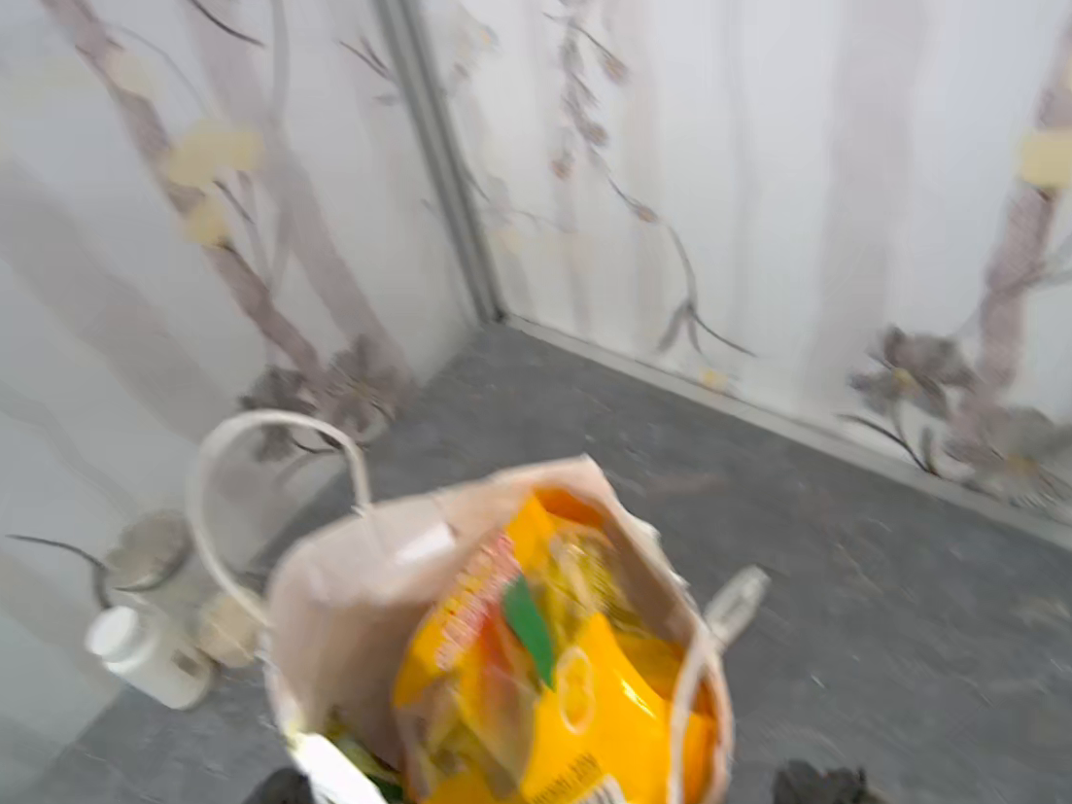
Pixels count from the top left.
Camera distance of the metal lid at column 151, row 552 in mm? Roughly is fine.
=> 521
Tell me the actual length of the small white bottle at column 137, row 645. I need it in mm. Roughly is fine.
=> 113
